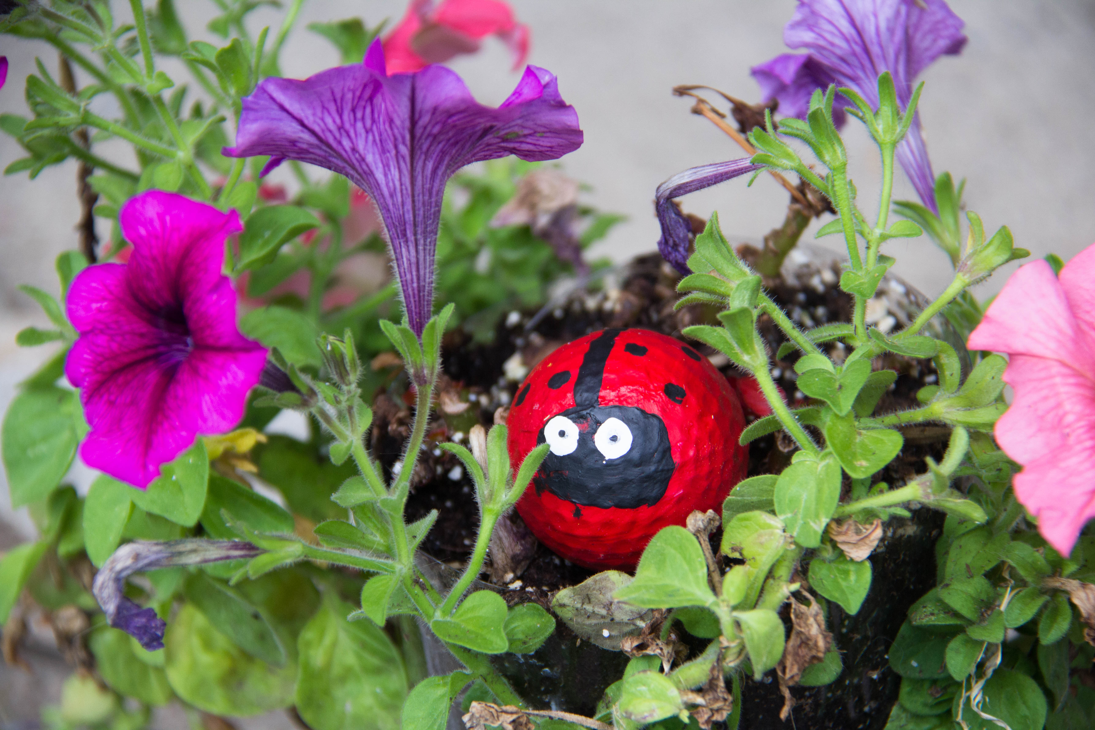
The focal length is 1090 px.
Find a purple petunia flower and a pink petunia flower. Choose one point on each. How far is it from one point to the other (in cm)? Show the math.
Purple petunia flower: at (404, 141), depth ≈ 19.1 cm
Pink petunia flower: at (159, 339), depth ≈ 19.2 cm
Gap across the image ≈ 5.5 cm
Depth gap = 19.2 - 19.1 = 0.1 cm
Straight-line distance = √(gap across the image² + depth gap²) = √(5.5² + 0.1²) = 5.5 cm
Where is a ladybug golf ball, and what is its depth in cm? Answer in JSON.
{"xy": [624, 443], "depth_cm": 19.6}
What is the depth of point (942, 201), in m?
0.223
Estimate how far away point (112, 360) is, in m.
0.187
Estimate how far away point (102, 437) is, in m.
0.184
